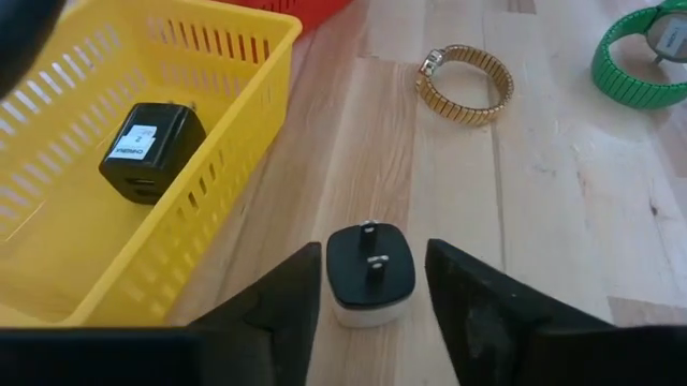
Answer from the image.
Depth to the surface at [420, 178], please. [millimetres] Close to 181 millimetres.
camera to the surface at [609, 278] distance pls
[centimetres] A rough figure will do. Estimated at 15 centimetres.
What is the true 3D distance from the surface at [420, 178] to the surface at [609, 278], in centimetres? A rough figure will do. They're about 9 centimetres apart.
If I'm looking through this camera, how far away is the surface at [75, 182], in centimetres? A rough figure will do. I'd say 18 centimetres.
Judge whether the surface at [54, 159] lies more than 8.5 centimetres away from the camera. yes
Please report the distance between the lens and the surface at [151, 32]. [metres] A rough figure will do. 0.19 metres.
